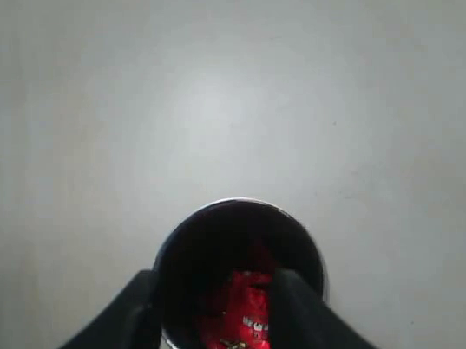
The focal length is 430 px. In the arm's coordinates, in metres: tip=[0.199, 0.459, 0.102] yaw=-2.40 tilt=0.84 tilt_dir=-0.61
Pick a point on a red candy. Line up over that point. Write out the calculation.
Red candy: pixel (241, 330)
Where the gripper would land: (251, 331)
Error right in the image ≈ -0.004 m
Error up in the image ≈ 0.001 m
Image right, in the arm's axes = (cos(yaw), sin(yaw)) = (cos(-2.40), sin(-2.40)) = (-0.737, -0.675)
Image up, in the arm's axes = (-sin(yaw), cos(yaw)) = (0.675, -0.737)
Move = error right · image right + error up · image up = -0.004 · (-0.737, -0.675) + 0.001 · (0.675, -0.737) = (0.004, 0.002) m
Target = tip + move = (0.199, 0.459) + (0.004, 0.002) = (0.203, 0.461) m
Length of the move = √(0.004² + 0.002²) = 0.004 m
Lined up to begin with (within 0.02 m)? 0.004 < 0.02, so yes
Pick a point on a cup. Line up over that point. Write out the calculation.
Cup: pixel (237, 204)
Where the gripper would land: (251, 331)
Error right in the image ≈ -0.001 m
Error up in the image ≈ 0.047 m
Image right, in the arm's axes = (cos(yaw), sin(yaw)) = (cos(-2.40), sin(-2.40)) = (-0.737, -0.675)
Image up, in the arm's axes = (-sin(yaw), cos(yaw)) = (0.675, -0.737)
Move = error right · image right + error up · image up = -0.001 · (-0.737, -0.675) + 0.047 · (0.675, -0.737) = (0.032, -0.034) m
Target = tip + move = (0.199, 0.459) + (0.032, -0.034) = (0.231, 0.425) m
Length of the move = √(0.032² + (-0.034)²) = 0.047 m
Lined up to begin with (within 0.02 m)? 0.047 ≥ 0.02, so no
